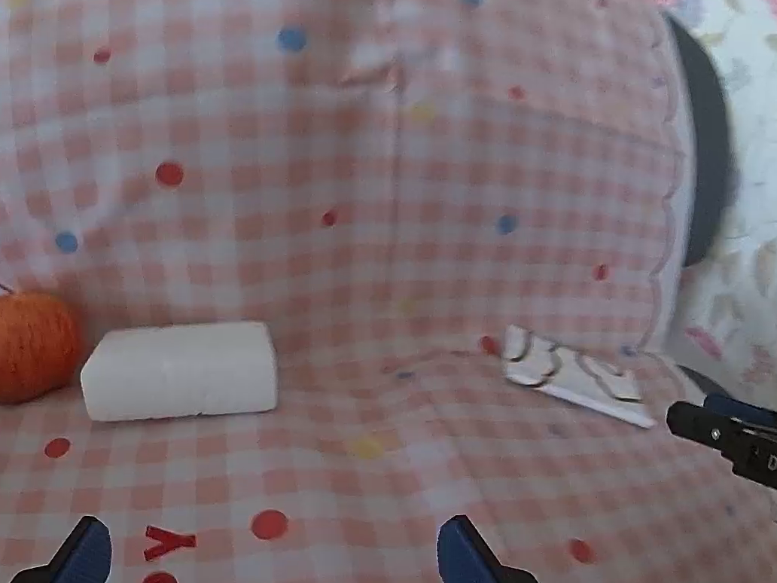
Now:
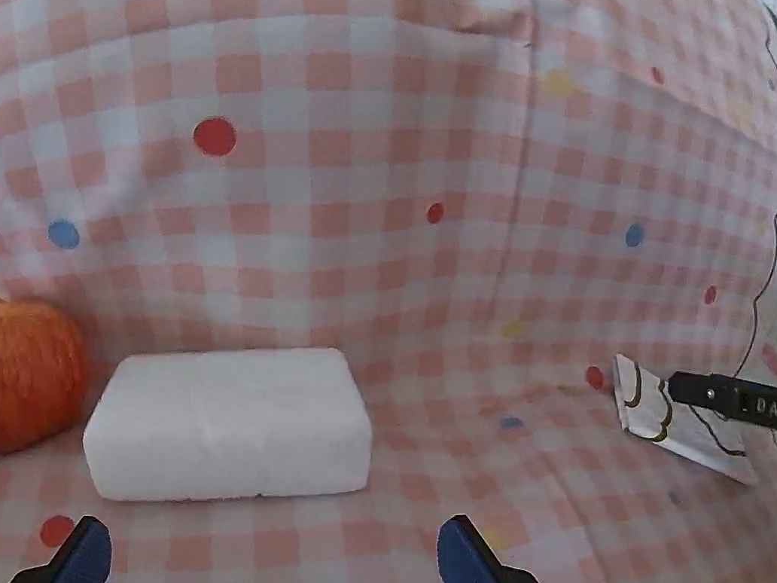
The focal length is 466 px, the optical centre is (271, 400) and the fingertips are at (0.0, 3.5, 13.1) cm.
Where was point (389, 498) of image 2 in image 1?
[296, 418]
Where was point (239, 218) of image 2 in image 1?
[187, 229]
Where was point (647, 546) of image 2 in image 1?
[517, 457]
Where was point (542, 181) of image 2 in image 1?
[416, 188]
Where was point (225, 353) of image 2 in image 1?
[180, 326]
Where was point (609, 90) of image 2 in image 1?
[467, 111]
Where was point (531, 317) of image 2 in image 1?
[421, 295]
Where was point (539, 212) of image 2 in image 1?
[416, 212]
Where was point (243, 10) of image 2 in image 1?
[187, 86]
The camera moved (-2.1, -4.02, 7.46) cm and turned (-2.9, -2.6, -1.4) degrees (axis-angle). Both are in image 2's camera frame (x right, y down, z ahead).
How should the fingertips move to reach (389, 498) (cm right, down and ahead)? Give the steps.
Same point in image 1: (296, 418)
Lens distortion: small
Corrected for the turn = (296, 418) rotated by (2.9, 2.6, 1.4) degrees = (317, 395)
Parallax in y = 395 - 498 = -103 px
Pixels from centre = 395 - 400 = -5 px
Depth = (focal length * move down - pixels from centre * move ahead) / parallax = (466 * (-4.02) - (-5) * 7.46) / (-103) = (-1873.32 - (-37.3)) / (-103) = -1836.02 / (-103) = 17.8 cm
Right of the camera: about 4.7 cm
Down from the camera: about 3.9 cm
From the fingertips = (right, down, depth) - fingertips = (4.7, 3.9, 17.8) - (0.0, 3.5, 13.1) = (4.7, 0.4, 4.7) cm
Between the fingers? no
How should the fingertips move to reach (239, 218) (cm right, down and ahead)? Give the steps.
Same point in image 1: (187, 229)
Lens distortion: too large to triangulate
Estimated depth: about 17.0 cm
Right of the camera: about -1.3 cm
Down from the camera: about -7.0 cm
From the fingertips = (right, down, depth) - fingertips = (-1.3, -7.0, 17.0) - (0.0, 3.5, 13.1) = (-1.3, -10.5, 3.9) cm
Between the fingers? no
